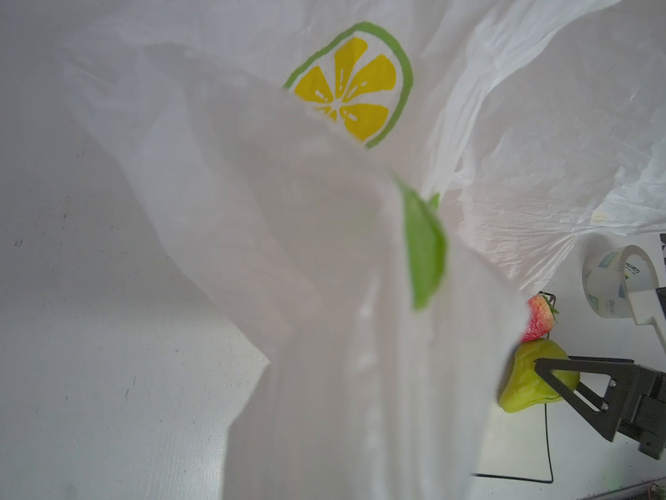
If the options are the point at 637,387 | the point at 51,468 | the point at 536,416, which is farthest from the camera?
the point at 536,416

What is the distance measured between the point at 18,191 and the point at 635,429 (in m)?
0.543

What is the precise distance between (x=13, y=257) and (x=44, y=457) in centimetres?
14.0

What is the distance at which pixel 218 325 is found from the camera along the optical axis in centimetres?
25.3

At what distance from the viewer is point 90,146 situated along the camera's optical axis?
9.63 inches

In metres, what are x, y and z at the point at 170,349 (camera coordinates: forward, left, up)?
(0.235, 0.140, -0.080)

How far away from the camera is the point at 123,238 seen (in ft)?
0.783

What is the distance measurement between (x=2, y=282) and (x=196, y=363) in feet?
0.494

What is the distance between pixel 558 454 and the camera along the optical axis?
37.1 cm

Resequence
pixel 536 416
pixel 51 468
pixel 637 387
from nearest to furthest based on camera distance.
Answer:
pixel 51 468 → pixel 637 387 → pixel 536 416

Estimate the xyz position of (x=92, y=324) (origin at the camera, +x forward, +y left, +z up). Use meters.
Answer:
(0.219, 0.193, -0.056)

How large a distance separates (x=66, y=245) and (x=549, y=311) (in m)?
0.519

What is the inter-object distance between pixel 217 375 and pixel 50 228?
17.5cm

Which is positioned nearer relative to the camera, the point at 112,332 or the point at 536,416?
the point at 112,332

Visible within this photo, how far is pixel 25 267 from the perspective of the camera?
21.1cm

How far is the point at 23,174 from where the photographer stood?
8.77 inches

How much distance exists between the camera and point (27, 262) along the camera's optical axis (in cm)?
21.2

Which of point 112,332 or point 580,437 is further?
point 580,437

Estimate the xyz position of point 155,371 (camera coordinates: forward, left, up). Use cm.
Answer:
(22.8, 14.8, -9.5)

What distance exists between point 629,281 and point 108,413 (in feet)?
2.064

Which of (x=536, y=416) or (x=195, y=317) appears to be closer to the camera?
(x=195, y=317)

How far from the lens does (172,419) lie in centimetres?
22.6

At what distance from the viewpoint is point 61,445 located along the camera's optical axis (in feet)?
0.649
